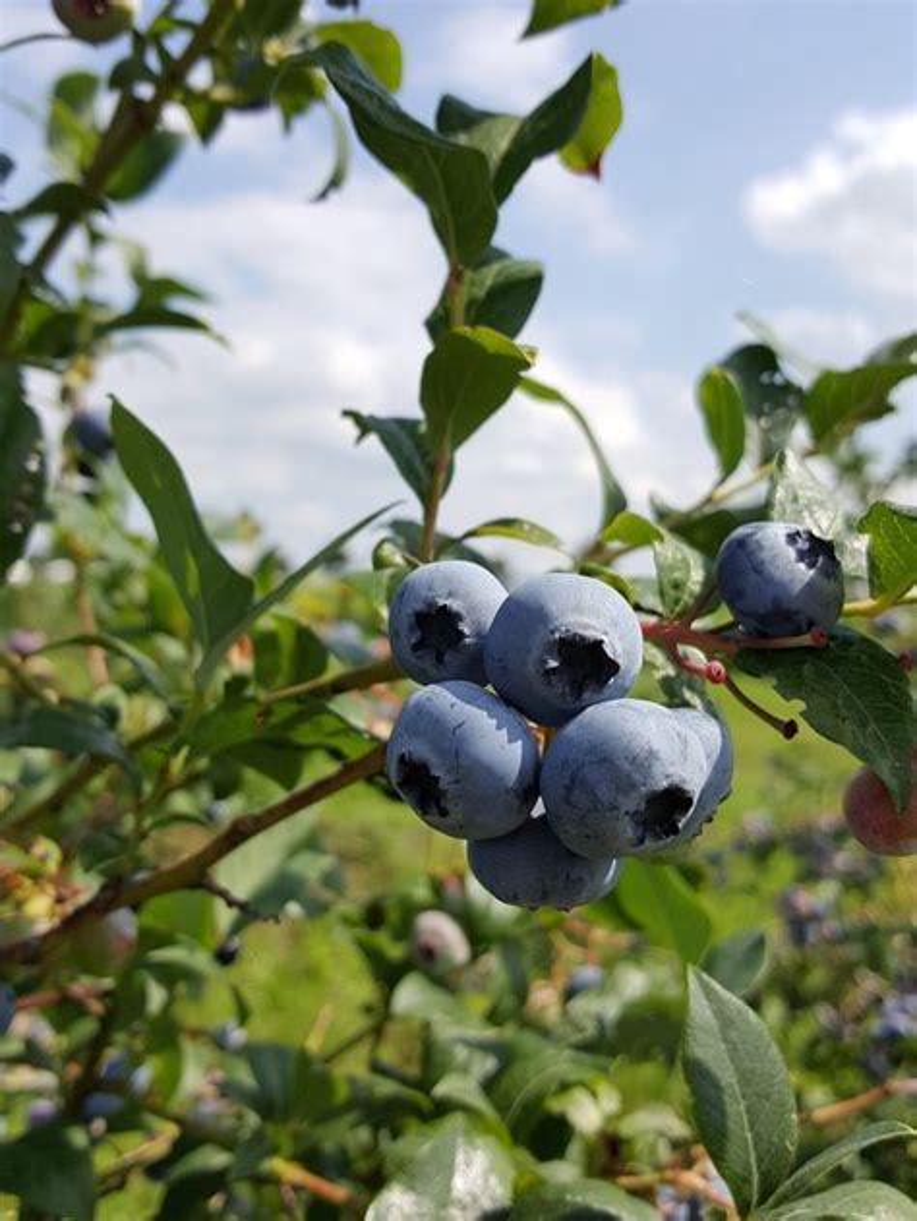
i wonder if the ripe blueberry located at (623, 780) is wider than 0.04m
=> no
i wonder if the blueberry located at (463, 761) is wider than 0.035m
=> no
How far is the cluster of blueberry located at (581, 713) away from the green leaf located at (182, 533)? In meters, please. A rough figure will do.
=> 0.06m
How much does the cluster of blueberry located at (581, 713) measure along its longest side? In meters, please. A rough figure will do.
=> 0.05m
